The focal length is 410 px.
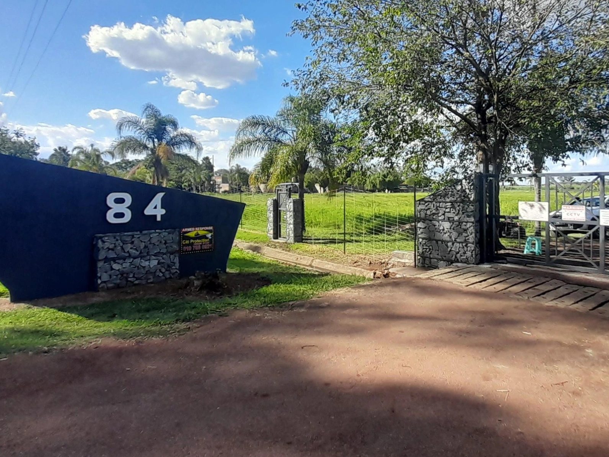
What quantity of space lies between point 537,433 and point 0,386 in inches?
184

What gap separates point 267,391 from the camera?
149 inches

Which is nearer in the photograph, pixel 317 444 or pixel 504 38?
pixel 317 444

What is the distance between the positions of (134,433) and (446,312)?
4.39 m

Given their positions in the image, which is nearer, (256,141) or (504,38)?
(504,38)

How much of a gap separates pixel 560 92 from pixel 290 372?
9.51m

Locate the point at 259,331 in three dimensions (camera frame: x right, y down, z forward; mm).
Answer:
(-565, 1306, 5411)

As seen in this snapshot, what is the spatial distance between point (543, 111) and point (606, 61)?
5.42 ft

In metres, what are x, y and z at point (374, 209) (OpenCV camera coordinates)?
(2.63, -0.75, 14.86)

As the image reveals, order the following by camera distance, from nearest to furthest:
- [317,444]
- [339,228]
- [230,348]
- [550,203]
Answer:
[317,444]
[230,348]
[550,203]
[339,228]

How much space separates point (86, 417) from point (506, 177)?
897cm

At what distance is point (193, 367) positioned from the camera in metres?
4.35

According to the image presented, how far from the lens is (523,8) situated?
9.25 m

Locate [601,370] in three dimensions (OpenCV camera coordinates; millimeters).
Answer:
(2986, 1409, 4087)

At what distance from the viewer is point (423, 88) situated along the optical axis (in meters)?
9.74

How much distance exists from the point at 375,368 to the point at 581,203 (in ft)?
22.5

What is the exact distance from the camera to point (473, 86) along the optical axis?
34.7 ft

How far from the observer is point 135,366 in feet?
14.5

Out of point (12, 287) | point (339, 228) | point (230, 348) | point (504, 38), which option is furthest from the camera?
point (339, 228)

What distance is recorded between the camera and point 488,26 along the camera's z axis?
9.64 metres

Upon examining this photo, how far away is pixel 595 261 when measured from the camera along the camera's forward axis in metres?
9.08

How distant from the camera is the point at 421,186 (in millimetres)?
12544

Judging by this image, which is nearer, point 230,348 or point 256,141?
point 230,348
